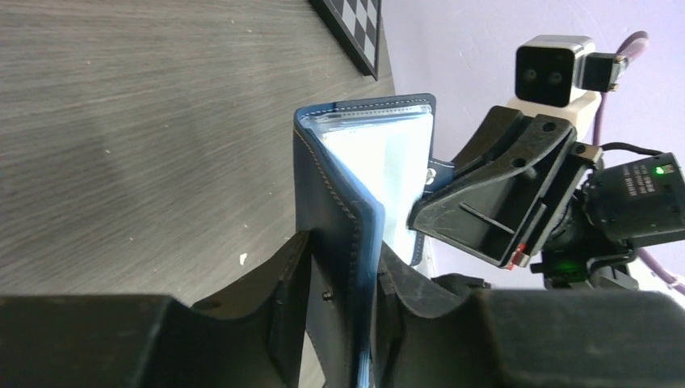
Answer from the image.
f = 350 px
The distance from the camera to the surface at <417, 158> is 0.175m.
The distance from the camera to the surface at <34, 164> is 0.169m.
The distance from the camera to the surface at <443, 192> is 0.197m.
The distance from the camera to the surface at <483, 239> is 0.228m.
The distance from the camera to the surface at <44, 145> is 0.173m.
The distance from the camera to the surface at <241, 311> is 0.068m.
